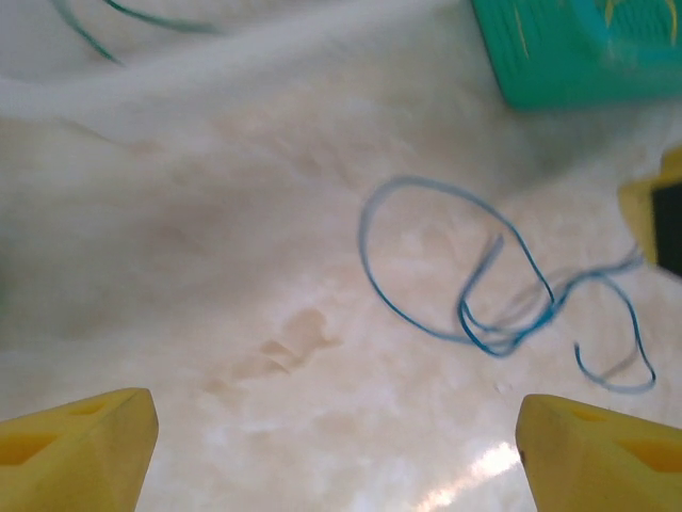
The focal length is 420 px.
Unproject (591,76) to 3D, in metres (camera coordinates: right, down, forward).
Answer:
(0.145, -0.103, 0.233)

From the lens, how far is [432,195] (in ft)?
0.91

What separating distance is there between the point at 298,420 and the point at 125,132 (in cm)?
19.1

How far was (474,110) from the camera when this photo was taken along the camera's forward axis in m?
0.30

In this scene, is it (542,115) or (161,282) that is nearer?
(161,282)

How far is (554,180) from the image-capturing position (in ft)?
0.98

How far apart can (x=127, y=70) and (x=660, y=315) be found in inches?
15.21

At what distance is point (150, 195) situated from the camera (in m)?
0.24

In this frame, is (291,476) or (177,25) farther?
(177,25)

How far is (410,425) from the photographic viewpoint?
241 millimetres

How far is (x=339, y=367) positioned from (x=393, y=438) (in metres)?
0.05

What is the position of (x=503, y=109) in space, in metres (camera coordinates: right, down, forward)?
(0.124, -0.109, 0.304)

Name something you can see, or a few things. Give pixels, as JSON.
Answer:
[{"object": "blue cable", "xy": [469, 272]}]

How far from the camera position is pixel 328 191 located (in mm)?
263

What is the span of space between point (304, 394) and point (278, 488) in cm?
4.9

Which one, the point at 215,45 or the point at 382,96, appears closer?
the point at 215,45

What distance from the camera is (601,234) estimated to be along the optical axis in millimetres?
297

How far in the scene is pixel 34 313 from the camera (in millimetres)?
216
